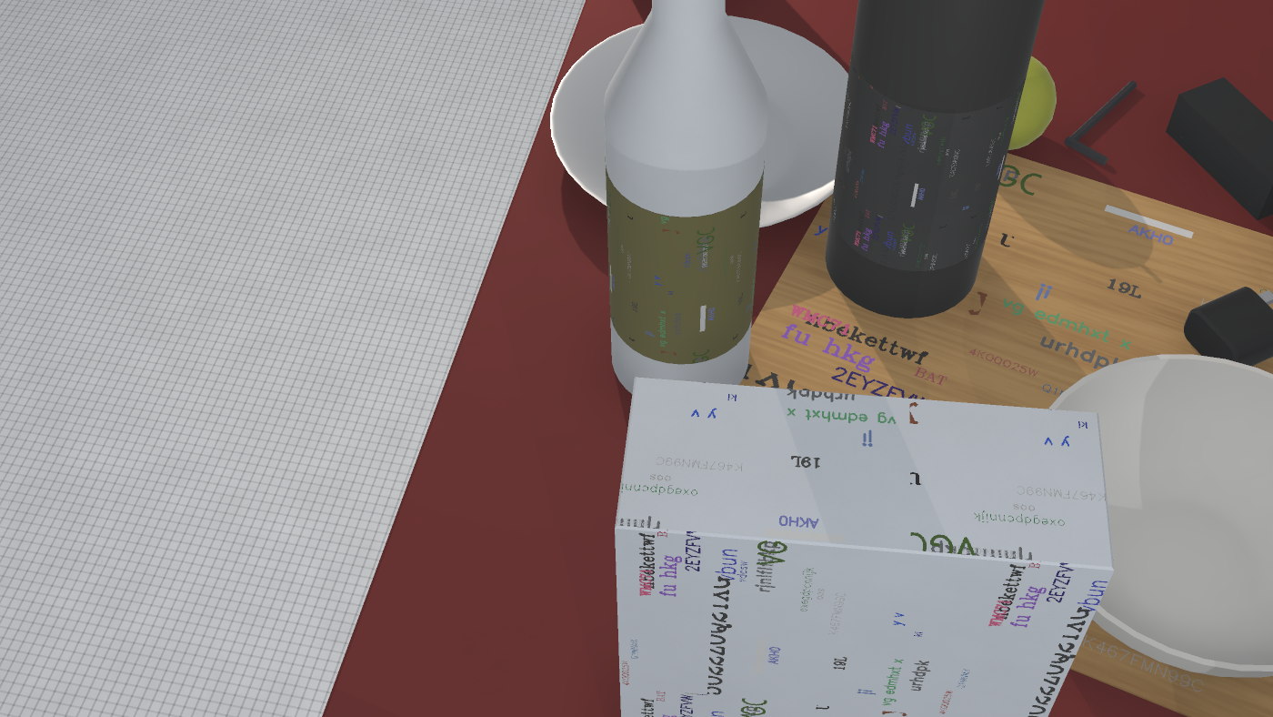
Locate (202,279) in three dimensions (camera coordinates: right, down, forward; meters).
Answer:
(-0.575, -0.104, 2.053)

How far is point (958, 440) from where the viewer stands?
546mm

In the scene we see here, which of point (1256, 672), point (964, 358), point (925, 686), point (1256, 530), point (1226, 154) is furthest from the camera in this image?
point (1226, 154)

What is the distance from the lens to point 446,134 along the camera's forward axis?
2.223m

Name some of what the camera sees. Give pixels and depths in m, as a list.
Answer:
- hex key [1093, 121]: 0.968 m
- box [853, 553]: 0.522 m

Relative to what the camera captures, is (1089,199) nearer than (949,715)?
No

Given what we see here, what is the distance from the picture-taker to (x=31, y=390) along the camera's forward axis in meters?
1.940

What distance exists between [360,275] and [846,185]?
1.315 meters

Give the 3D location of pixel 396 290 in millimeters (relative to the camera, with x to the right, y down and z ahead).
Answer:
(-315, -89, 2039)

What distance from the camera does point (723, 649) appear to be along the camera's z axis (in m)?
0.584

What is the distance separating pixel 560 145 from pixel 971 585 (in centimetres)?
47.9

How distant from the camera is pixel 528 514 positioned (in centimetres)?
79.7

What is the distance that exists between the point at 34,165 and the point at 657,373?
1647 millimetres

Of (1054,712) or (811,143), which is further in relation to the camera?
(811,143)

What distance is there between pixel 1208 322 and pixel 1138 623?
0.187 metres

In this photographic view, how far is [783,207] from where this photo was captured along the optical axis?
90.8 cm

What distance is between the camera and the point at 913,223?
0.814 meters

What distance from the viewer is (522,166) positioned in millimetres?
2181
